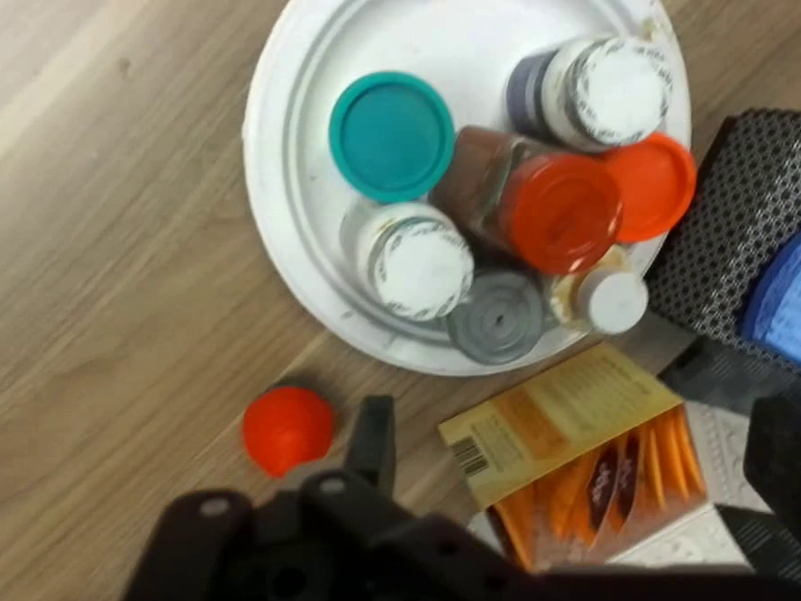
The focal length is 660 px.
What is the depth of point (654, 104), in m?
0.25
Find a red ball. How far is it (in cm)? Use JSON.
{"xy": [287, 422], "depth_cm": 30.7}
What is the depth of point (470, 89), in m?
0.32
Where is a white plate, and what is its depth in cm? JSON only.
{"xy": [456, 41], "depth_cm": 30.7}
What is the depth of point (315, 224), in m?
0.31
